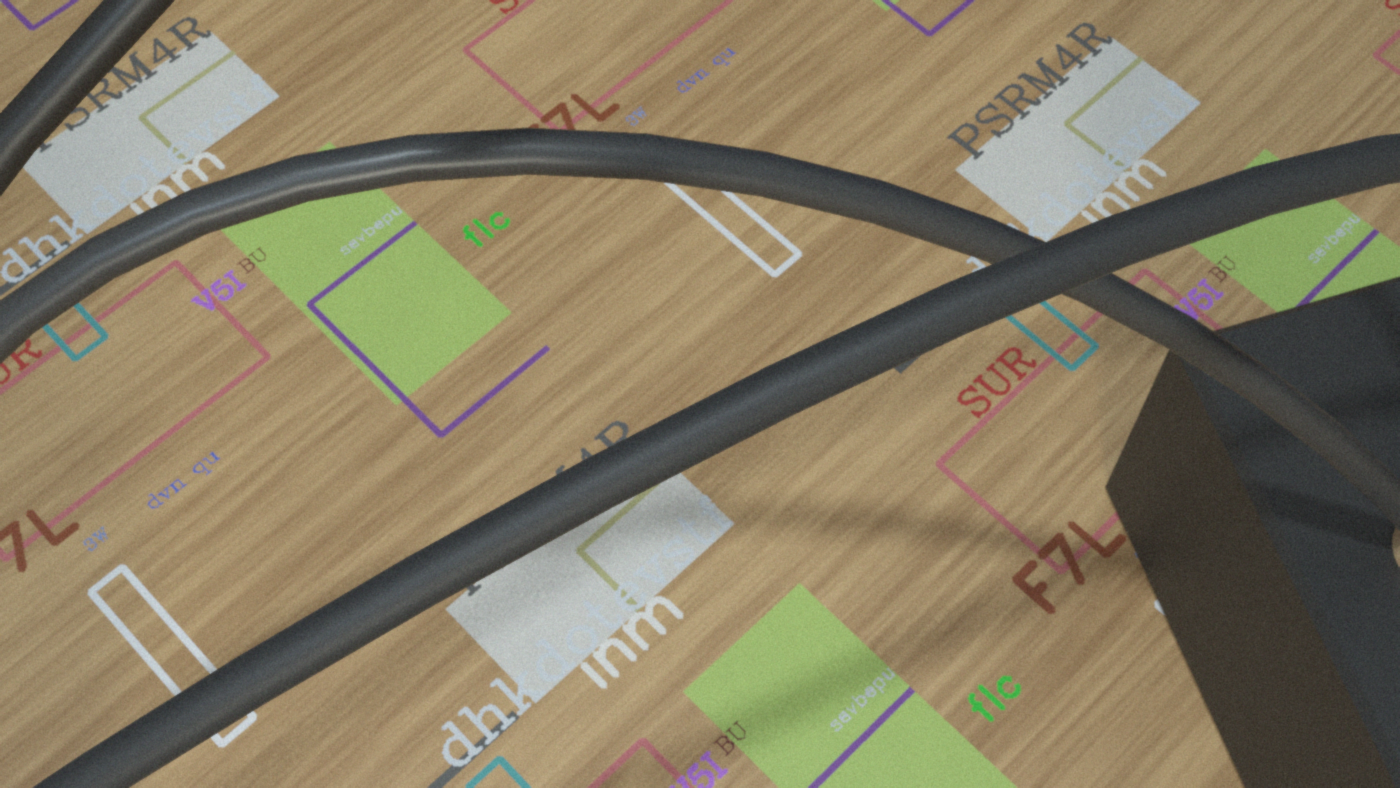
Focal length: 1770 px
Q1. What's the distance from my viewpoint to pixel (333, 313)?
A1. Pixel (333, 313) appears at a camera distance of 45.9 cm.

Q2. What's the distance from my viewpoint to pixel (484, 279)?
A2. Pixel (484, 279) appears at a camera distance of 46.3 cm.

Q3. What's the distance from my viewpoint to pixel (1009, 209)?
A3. Pixel (1009, 209) appears at a camera distance of 47.2 cm.

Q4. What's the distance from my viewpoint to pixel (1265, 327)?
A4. Pixel (1265, 327) appears at a camera distance of 36.7 cm.

